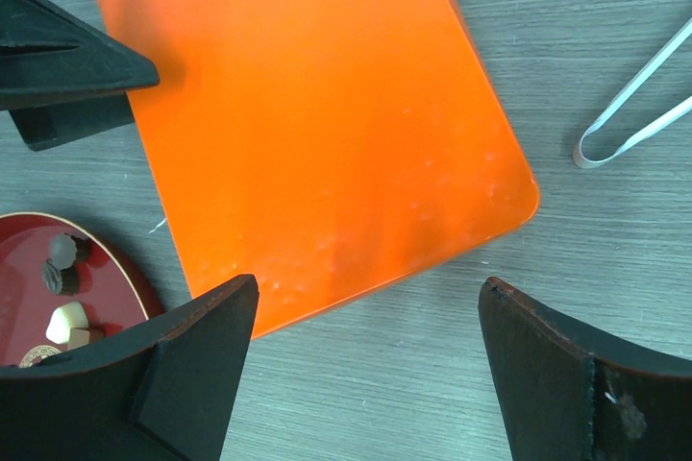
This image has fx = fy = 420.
the red plate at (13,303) depth from viewpoint (centimeters) ... 38
L/R offset from the gripper to the red plate (centimeters; positive means left) ... 33
